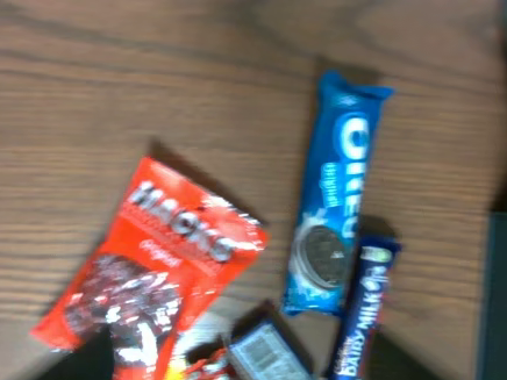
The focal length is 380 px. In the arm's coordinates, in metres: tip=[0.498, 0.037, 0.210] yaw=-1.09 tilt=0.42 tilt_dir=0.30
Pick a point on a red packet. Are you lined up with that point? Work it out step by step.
Red packet: at (184, 242)
Going straight down, the gripper lands at: (215, 241)
Offset right in the picture: about -0.024 m
Offset up in the picture: about -0.001 m
Picture right, in the arm's axes = (cos(yaw), sin(yaw)) = (cos(-1.09), sin(-1.09)) = (0.462, -0.887)
Picture up, in the arm's axes = (-sin(yaw), cos(yaw)) = (0.887, 0.462)
Move = offset right * picture right + offset up * picture up = -0.024 * (0.462, -0.887) + (-0.001) * (0.887, 0.462) = (-0.012, 0.021) m
Target = tip + move = (0.498, 0.037) + (-0.012, 0.021) = (0.486, 0.058) m
Distance to move = sqrt((-0.012)^2 + 0.021^2) = 0.024 m
Lined up (within 0.02 m)? 0.024 >= 0.02, so no
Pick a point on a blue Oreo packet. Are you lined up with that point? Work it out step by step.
Blue Oreo packet: at (349, 106)
Going straight down, the gripper lands at: (215, 241)
Offset right in the picture: about 0.094 m
Offset up in the picture: about 0.100 m
Picture right, in the arm's axes = (cos(yaw), sin(yaw)) = (cos(-1.09), sin(-1.09)) = (0.462, -0.887)
Picture up, in the arm's axes = (-sin(yaw), cos(yaw)) = (0.887, 0.462)
Move = offset right * picture right + offset up * picture up = 0.094 * (0.462, -0.887) + 0.100 * (0.887, 0.462) = (0.132, -0.037) m
Target = tip + move = (0.498, 0.037) + (0.132, -0.037) = (0.630, 0.000) m
Distance to move = sqrt(0.132^2 + (-0.037)^2) = 0.137 m
Lined up (within 0.02 m)? 0.137 >= 0.02, so no
